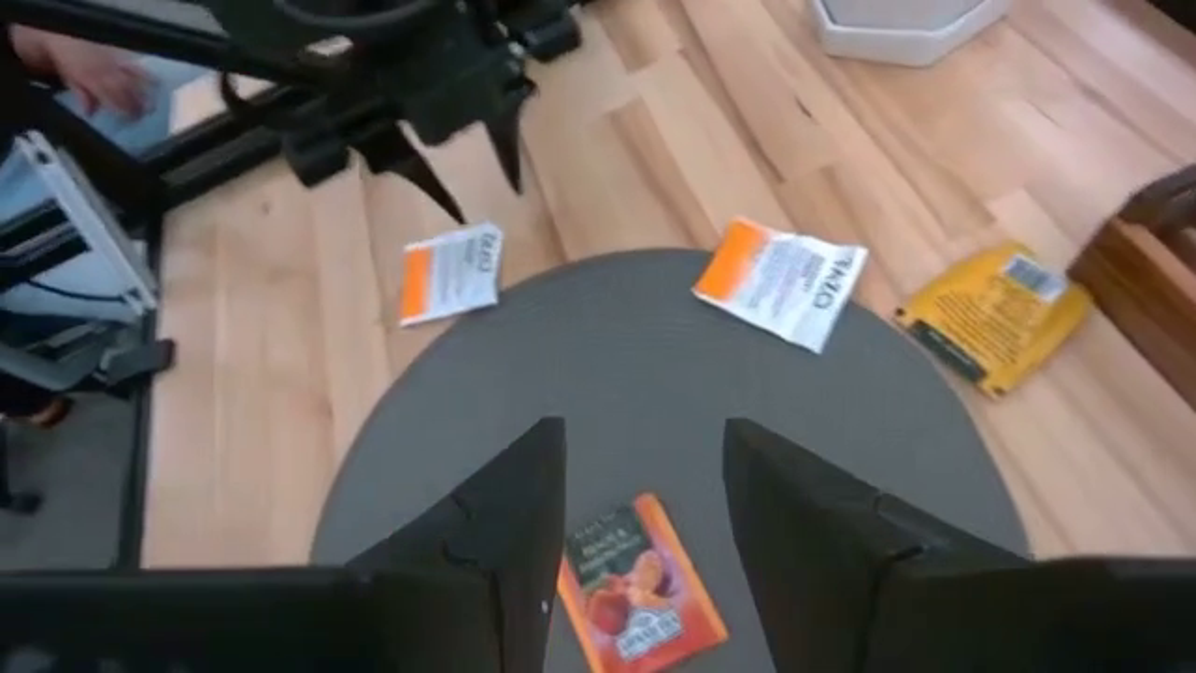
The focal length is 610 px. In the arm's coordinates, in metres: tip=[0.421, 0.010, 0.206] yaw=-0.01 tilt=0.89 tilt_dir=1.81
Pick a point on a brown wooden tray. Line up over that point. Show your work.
Brown wooden tray: pixel (1135, 264)
Where the gripper would land: (746, 582)
Error right in the picture ≈ 0.187 m
Error up in the picture ≈ 0.122 m
Picture right, in the arm's axes = (cos(yaw), sin(yaw)) = (cos(-0.01), sin(-0.01)) = (1.000, -0.010)
Picture up, in the arm's axes = (-sin(yaw), cos(yaw)) = (0.010, 1.000)
Move = error right × picture right + error up × picture up = 0.187 × (1.000, -0.010) + 0.122 × (0.010, 1.000) = (0.188, 0.120) m
Goal = tip + move = (0.421, 0.010) + (0.188, 0.120) = (0.609, 0.130) m
Length of the move = √(0.188² + 0.120²) = 0.223 m
Already lined up (within 0.02 m)? 0.223 ≥ 0.02, so no
